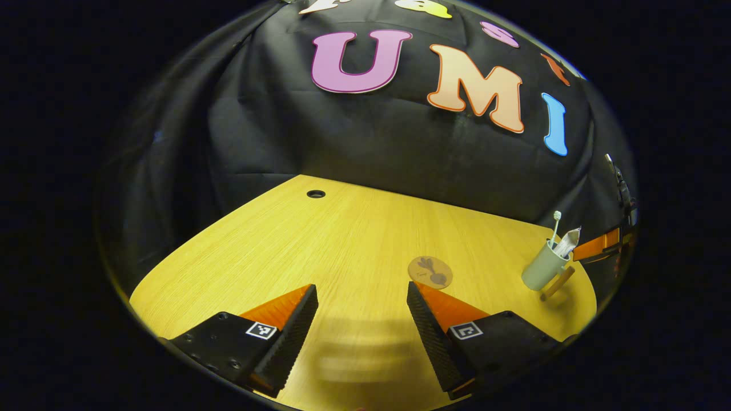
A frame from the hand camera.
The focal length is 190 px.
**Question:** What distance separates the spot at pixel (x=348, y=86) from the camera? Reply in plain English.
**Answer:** In this image, the depth of the spot at pixel (x=348, y=86) is roughly 413 millimetres.

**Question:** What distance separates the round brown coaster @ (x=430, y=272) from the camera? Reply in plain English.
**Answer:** In this image, the depth of the round brown coaster @ (x=430, y=272) is roughly 276 millimetres.

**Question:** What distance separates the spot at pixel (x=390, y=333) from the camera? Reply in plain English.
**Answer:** In this image, the depth of the spot at pixel (x=390, y=333) is roughly 172 millimetres.

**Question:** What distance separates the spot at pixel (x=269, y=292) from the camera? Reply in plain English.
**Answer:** In this image, the depth of the spot at pixel (x=269, y=292) is roughly 195 millimetres.

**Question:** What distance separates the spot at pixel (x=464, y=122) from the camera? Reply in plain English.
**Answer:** In this image, the depth of the spot at pixel (x=464, y=122) is roughly 416 millimetres.

